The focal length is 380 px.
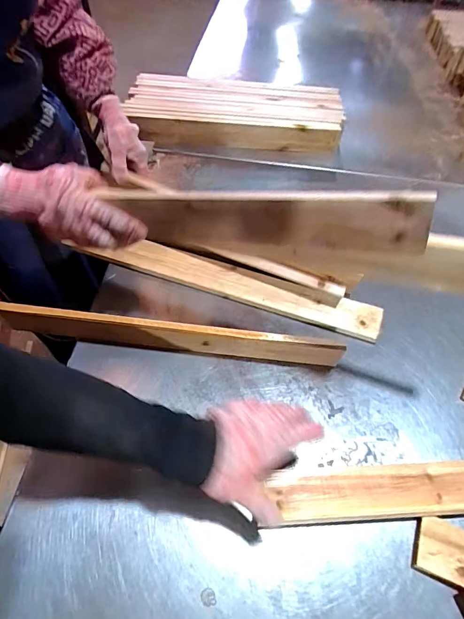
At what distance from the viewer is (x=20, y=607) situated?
395 mm

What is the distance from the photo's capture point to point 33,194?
1.476 feet

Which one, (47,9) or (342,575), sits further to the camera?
(47,9)

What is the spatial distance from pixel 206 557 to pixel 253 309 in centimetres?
34.8

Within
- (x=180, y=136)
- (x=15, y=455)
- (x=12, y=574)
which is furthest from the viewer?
(x=15, y=455)

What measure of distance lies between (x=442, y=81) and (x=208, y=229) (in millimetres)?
1063

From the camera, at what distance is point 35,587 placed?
40.7cm

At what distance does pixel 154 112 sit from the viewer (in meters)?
0.847

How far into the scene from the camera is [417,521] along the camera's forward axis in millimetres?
451

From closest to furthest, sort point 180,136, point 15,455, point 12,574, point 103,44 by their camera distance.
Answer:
point 12,574
point 103,44
point 180,136
point 15,455

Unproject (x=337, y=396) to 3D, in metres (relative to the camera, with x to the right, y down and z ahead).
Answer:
(0.153, 0.126, 0.544)

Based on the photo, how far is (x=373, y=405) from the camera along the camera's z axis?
541 millimetres

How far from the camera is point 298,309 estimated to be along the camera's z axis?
61.2 centimetres

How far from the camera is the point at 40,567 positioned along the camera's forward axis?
0.416 m

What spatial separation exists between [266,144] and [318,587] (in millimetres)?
803

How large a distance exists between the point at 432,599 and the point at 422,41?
1.456m

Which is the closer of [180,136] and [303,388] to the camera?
[303,388]

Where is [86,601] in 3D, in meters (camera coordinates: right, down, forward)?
(-0.157, 0.315, 0.406)

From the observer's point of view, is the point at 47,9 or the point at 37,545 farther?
the point at 47,9

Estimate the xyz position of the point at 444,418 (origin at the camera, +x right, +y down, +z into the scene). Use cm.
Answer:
(29.8, 15.2, 52.8)

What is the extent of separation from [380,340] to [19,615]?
56.5 cm

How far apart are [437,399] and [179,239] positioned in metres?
0.428

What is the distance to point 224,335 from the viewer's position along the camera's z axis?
52.9 centimetres
